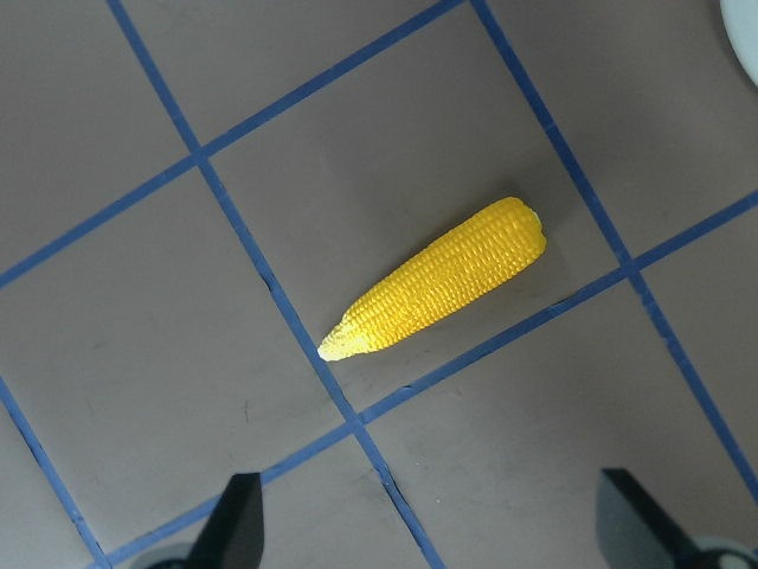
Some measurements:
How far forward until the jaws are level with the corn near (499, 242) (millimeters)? 213 mm
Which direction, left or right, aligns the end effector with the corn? right
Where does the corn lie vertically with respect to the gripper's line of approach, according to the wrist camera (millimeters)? up: 65 mm
